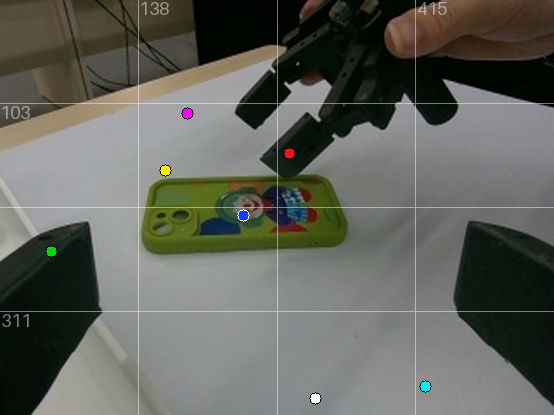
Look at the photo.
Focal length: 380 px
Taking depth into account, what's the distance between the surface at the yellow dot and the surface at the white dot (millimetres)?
235
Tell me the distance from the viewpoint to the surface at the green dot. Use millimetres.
70
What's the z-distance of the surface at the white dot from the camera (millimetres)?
195
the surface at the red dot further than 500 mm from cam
No.
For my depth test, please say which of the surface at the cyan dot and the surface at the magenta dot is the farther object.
surface at the magenta dot
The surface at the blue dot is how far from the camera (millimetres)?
286
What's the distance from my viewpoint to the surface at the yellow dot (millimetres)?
344
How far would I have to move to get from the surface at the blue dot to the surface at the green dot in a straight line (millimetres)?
217
